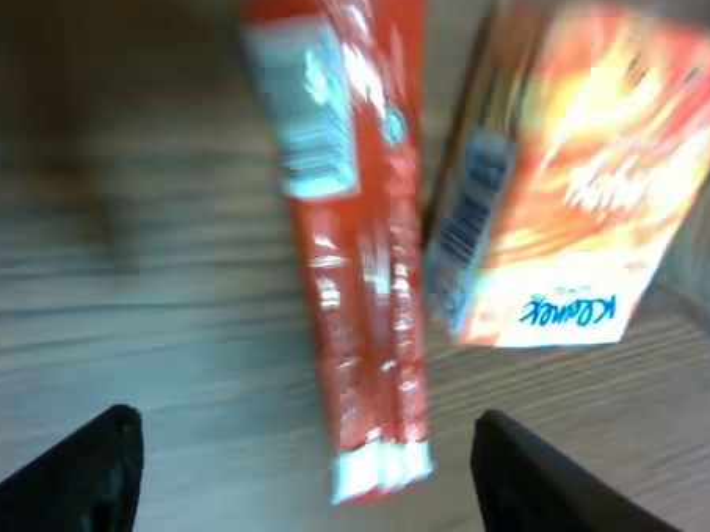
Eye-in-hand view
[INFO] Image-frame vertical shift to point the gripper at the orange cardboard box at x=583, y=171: up
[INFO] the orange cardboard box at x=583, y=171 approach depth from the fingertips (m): 0.031
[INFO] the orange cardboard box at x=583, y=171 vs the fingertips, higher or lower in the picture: higher
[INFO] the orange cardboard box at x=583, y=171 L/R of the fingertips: right
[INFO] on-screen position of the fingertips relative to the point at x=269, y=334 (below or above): below
